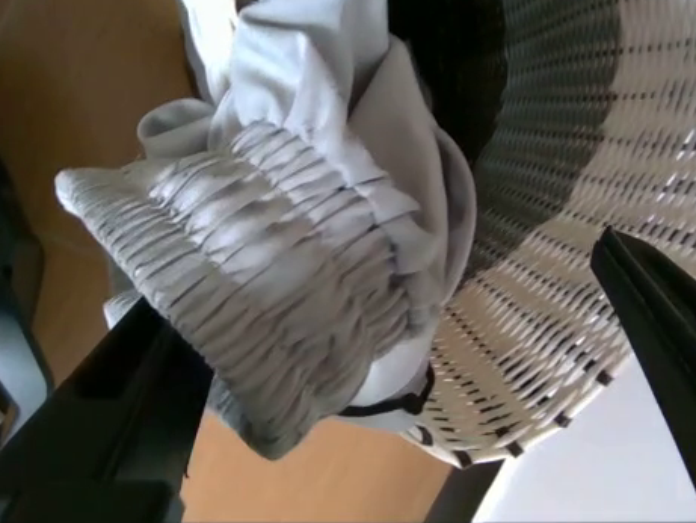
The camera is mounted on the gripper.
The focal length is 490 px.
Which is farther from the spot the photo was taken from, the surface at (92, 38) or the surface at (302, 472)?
surface at (302, 472)
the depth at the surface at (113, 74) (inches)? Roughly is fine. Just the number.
21
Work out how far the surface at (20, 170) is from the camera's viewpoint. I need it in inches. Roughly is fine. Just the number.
21
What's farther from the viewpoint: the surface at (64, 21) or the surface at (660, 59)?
surface at (64, 21)
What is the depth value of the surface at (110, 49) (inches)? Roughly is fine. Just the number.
21
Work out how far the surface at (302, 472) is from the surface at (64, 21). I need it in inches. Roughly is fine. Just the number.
25
